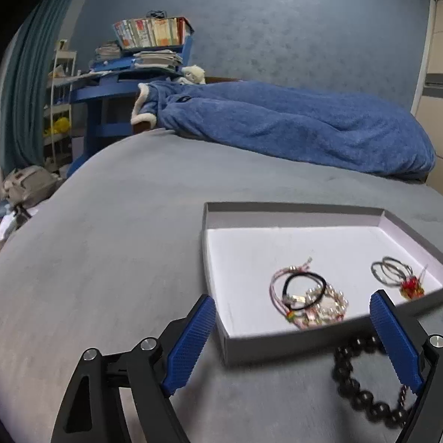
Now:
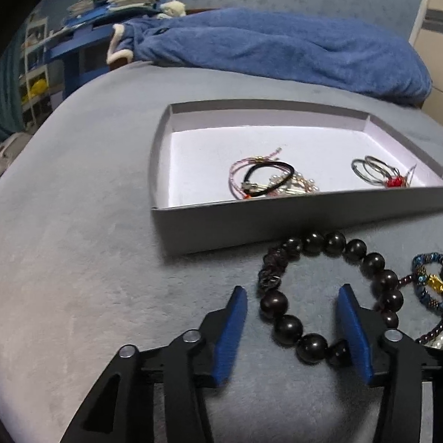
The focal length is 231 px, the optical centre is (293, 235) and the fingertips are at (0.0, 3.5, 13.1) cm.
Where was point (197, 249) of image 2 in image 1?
[253, 359]
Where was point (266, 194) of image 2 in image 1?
[306, 312]
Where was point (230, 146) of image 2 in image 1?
[264, 252]
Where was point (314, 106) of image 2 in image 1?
[334, 207]
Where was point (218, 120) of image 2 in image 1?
[249, 220]
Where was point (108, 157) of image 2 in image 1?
[145, 247]
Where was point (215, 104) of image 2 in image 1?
[247, 206]
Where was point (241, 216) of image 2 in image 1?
[297, 339]
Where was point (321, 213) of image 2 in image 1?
[354, 329]
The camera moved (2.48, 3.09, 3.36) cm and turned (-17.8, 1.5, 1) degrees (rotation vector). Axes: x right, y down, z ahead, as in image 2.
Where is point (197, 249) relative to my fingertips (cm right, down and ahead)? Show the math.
Same point in image 1: (253, 359)
Lens distortion: large, but it has little effect on this depth
Without the rotation = (253, 359) rotated by (17.8, -1.5, -1) degrees = (253, 278)
Disparity in x = 253 − 197 = 56 px
Pixels from centre = 253 − 293 = -40 px
Depth = (focal length × move right − pixels from centre × move ahead) ÷ disparity = (231 × 2.48 − (-40) × 3.36) ÷ 56 = (572.88 − (-134.4)) ÷ 56 = 707.28 ÷ 56 = 12.6 cm
Right of the camera ≈ -5.6 cm
Down from the camera ≈ 0.8 cm
Offset = (right, down, depth) − fingertips = (-5.6, 0.8, 12.6) − (0.0, 3.5, 13.1) = (-5.6, -2.7, -0.5) cm
Between the fingers? no
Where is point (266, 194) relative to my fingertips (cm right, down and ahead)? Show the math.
Same point in image 1: (306, 312)
Lens distortion: too large to triangulate
Estimated depth ≈ 16.5 cm
Right of the camera = (x − centre x) × depth ÷ focal length = (266 − 293) × 16.5 ÷ 231 = -1.9 cm
Down from the camera = (y − centre y) × depth ÷ focal length = (194 − 235) × 16.5 ÷ 231 = -2.9 cm
Offset = (right, down, depth) − fingertips = (-1.9, -2.9, 16.5) − (0.0, 3.5, 13.1) = (-1.9, -6.4, 3.4) cm
Between the fingers? no
